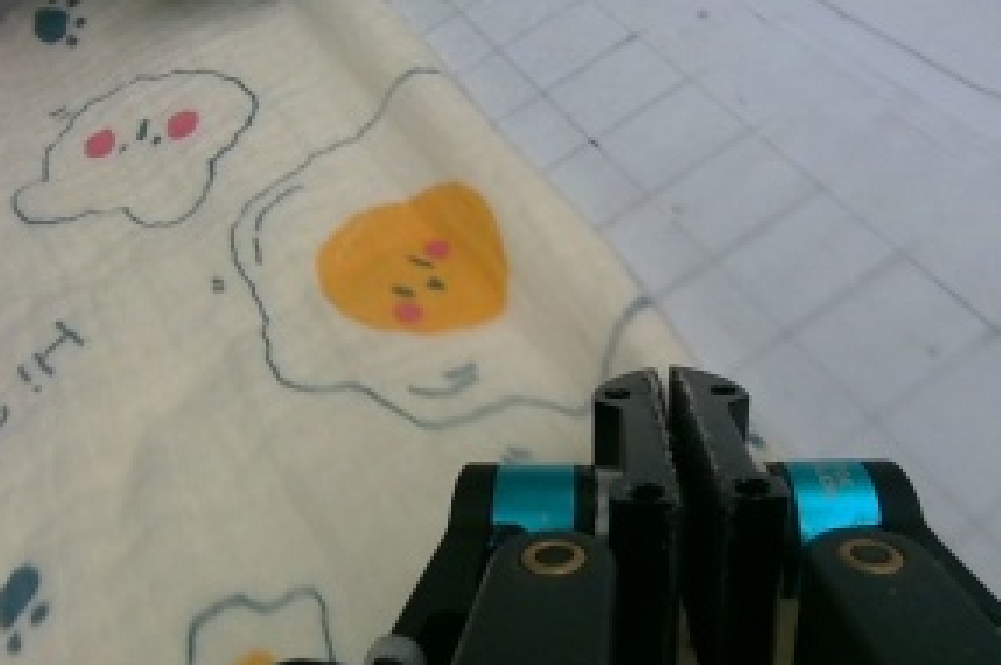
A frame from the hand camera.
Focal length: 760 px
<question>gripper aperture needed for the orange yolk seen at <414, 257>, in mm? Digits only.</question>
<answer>33</answer>
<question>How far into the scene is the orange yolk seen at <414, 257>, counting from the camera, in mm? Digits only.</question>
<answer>144</answer>
